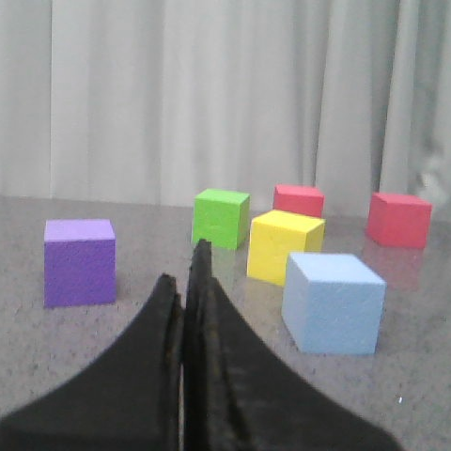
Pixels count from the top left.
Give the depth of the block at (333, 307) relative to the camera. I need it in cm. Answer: About 35 cm.
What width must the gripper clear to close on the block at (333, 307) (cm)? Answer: About 8 cm.
